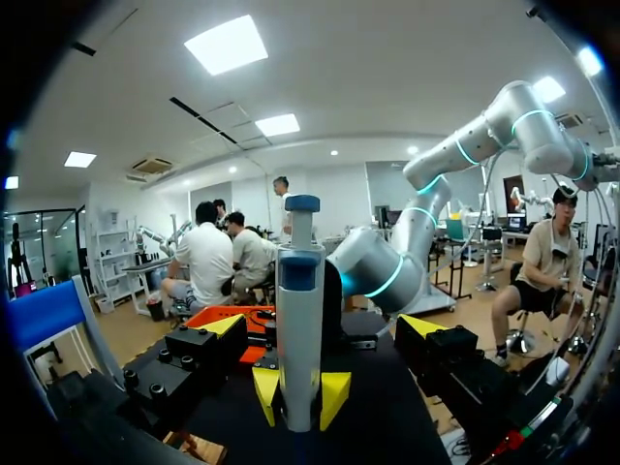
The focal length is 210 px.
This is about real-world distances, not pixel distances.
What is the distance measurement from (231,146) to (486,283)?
476.1 cm

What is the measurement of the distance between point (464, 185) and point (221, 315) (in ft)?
22.118

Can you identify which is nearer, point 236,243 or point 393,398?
point 393,398

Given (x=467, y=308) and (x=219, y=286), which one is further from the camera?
(x=467, y=308)

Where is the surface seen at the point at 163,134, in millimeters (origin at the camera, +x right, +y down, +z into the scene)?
(-2247, -1550, 2003)

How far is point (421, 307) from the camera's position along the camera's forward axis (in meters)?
1.870

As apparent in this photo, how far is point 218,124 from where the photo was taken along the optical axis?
2328 mm

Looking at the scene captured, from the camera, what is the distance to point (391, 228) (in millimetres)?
4862

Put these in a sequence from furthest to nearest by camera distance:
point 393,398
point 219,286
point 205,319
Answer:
point 219,286 > point 205,319 > point 393,398

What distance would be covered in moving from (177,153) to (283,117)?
6.831 ft

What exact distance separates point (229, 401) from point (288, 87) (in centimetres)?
259.7

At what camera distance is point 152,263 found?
2522mm

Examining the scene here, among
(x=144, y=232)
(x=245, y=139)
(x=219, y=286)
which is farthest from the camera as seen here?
(x=245, y=139)

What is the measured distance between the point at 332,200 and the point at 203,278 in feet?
13.996

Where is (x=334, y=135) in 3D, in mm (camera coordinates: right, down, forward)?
(278, -1984, 3451)

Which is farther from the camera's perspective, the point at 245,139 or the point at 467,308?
the point at 245,139

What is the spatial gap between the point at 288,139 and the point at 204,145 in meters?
1.547

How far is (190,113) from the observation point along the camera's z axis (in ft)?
5.921

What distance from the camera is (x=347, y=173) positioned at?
513.0cm

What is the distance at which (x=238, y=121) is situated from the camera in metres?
2.417

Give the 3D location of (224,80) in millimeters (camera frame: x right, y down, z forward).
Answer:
(-973, -1644, 1442)

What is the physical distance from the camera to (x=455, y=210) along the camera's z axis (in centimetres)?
498.0

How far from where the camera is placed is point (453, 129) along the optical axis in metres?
2.895
